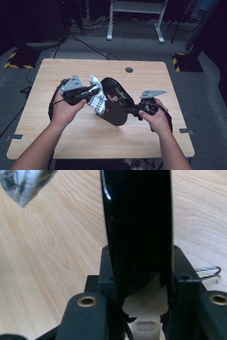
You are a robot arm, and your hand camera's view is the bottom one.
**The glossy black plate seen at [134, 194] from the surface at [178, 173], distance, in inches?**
12.5 inches

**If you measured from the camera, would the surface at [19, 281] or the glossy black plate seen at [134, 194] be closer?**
The glossy black plate seen at [134, 194]

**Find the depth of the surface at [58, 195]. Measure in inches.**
15.9 inches

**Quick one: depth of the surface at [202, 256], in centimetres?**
25.4 centimetres

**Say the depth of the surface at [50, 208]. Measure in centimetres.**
38.9 centimetres

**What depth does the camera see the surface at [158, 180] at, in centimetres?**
5.5 centimetres

